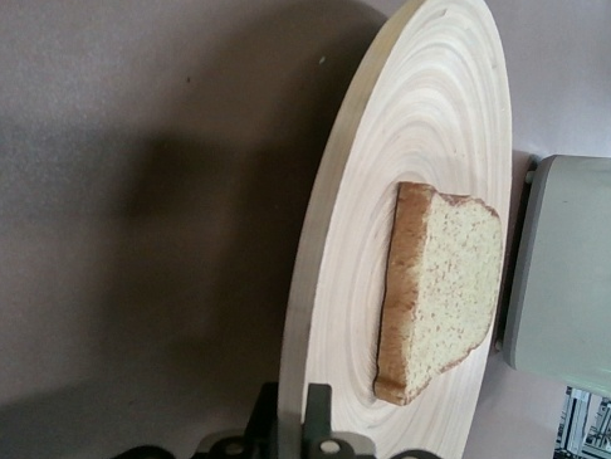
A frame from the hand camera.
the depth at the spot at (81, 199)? roughly 0.146 metres
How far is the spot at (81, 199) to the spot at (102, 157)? roughly 0.014 metres
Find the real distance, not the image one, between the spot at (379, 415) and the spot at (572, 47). roughly 0.557 metres
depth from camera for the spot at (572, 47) roughly 0.603 metres
